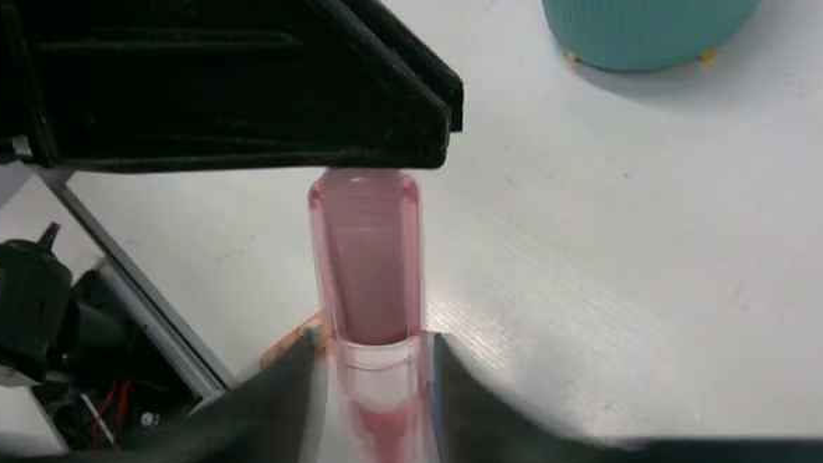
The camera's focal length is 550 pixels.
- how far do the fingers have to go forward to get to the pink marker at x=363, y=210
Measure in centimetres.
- Around 1.2 centimetres forward.
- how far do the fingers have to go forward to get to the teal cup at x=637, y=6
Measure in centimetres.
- Around 24.7 centimetres forward.
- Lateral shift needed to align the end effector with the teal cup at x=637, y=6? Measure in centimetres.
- 14.8 centimetres to the right to line up with the teal cup at x=637, y=6.
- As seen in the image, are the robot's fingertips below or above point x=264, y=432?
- The robot's fingertips appear above point x=264, y=432 in the image.
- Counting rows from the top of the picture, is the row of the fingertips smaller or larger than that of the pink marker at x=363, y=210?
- The row number is larger for the fingertips.
